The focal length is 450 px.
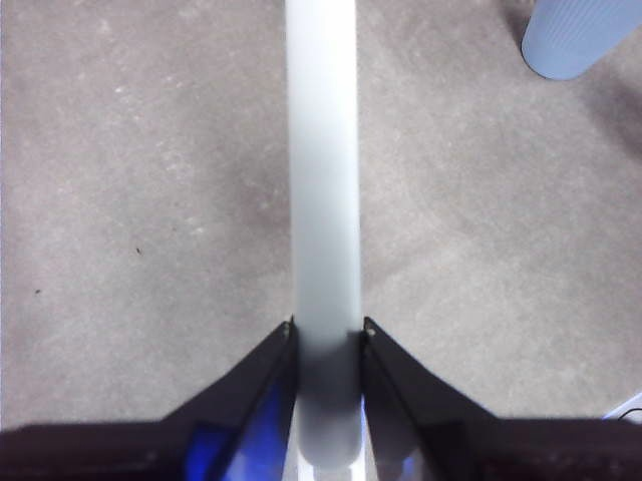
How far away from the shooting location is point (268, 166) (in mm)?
346

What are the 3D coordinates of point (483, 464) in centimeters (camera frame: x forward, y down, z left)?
(5.2, 2.5, -1.8)

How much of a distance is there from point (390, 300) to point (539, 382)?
11.0 cm

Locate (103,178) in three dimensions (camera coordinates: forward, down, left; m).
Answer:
(0.343, -0.047, 0.169)

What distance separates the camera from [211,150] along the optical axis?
0.350 meters

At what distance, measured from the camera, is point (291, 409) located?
0.394ft

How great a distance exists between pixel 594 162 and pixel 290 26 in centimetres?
31.1

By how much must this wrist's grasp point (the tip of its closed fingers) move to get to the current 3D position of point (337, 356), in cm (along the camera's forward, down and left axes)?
(-1.8, 0.2, -0.2)

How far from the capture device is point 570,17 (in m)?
0.295

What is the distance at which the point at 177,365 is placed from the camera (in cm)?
30.5

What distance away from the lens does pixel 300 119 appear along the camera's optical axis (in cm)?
11.3

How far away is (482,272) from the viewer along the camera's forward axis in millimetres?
322

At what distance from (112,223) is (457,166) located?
10.17 inches

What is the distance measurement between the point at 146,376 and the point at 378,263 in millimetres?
174

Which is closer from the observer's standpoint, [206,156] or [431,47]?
[206,156]

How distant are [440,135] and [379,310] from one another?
0.144 m

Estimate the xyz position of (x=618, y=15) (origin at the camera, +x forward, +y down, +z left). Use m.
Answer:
(0.277, -0.138, -0.177)

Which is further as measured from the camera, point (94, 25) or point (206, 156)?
point (94, 25)

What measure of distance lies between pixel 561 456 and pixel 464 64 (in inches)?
14.51

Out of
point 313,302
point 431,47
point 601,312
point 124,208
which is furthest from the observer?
point 431,47

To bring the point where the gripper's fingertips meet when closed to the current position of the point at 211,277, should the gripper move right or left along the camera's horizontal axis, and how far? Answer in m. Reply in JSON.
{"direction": "left", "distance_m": 0.083}

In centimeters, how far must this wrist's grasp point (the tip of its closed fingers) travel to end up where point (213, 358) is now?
19.7

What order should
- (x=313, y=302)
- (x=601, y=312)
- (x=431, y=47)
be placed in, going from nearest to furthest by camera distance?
(x=313, y=302) → (x=601, y=312) → (x=431, y=47)

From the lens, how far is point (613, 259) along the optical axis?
1.060ft

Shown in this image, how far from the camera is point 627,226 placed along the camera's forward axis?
12.98 inches

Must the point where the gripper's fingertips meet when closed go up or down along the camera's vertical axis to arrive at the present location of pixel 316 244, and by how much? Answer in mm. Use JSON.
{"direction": "up", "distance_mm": 26}

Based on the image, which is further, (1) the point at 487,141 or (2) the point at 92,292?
(1) the point at 487,141
